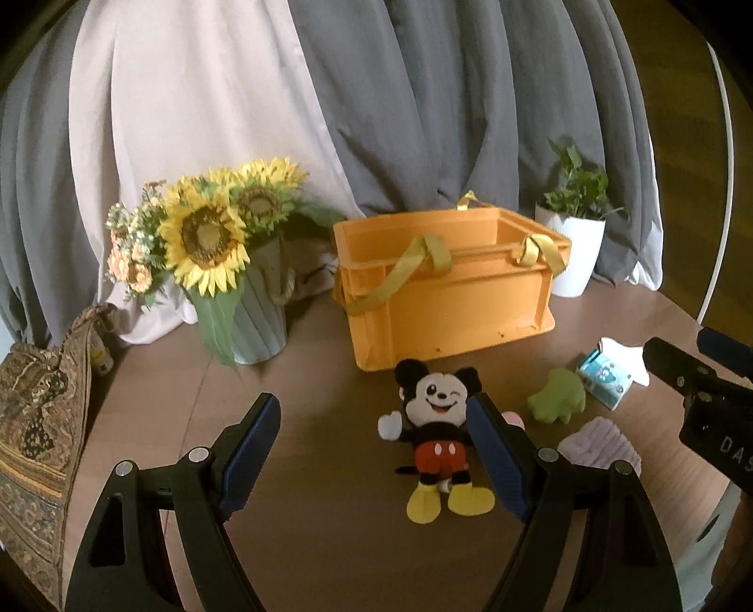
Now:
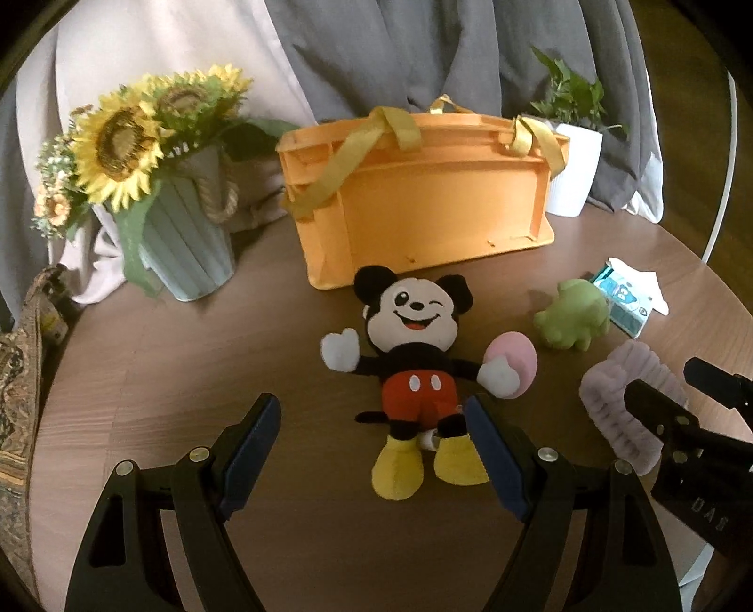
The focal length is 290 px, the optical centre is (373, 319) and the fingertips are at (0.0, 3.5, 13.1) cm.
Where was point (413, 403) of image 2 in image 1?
[436, 462]
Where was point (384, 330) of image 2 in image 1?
[418, 411]
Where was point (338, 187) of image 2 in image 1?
[387, 298]
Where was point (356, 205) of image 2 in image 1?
[398, 308]
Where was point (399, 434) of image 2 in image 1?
[426, 481]
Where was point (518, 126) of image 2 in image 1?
[528, 243]
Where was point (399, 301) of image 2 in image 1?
[430, 392]
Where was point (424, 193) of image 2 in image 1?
[451, 300]
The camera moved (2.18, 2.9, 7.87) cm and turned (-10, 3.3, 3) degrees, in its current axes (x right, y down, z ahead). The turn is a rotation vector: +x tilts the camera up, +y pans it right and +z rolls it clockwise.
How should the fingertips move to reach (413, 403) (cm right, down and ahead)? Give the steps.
Same point in image 1: (436, 462)
Lens distortion: too large to triangulate
Estimated depth ≈ 14.5 cm
Right of the camera = (x - centre x) * depth / focal length = (413 - 373) * 14.5 / 290 = 2.0 cm
Down from the camera = (y - centre y) * depth / focal length = (403 - 319) * 14.5 / 290 = 4.2 cm
Offset = (right, down, depth) - fingertips = (2.0, 4.2, 14.5) - (0.0, 3.5, 13.1) = (2.0, 0.7, 1.4) cm
Between the fingers? maybe
